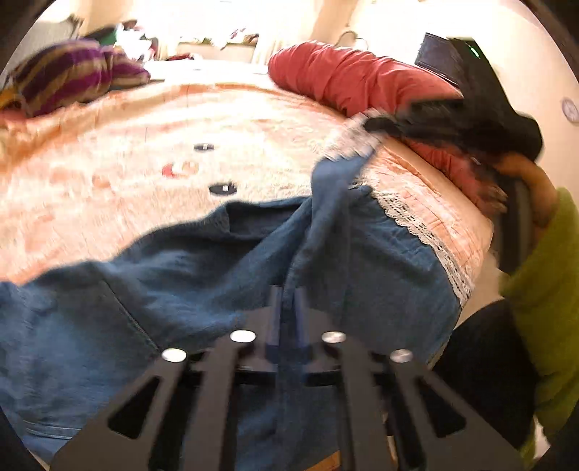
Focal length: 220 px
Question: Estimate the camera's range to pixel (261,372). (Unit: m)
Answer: That's 0.06 m.

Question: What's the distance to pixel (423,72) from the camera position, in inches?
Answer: Depth: 18 in.

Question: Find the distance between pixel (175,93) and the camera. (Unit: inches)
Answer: Around 17 in.

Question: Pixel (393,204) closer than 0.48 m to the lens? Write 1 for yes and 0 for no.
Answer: 1

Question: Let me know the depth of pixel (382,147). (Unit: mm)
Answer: I'd say 517 mm.

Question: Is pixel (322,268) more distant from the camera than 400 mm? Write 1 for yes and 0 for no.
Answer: 0

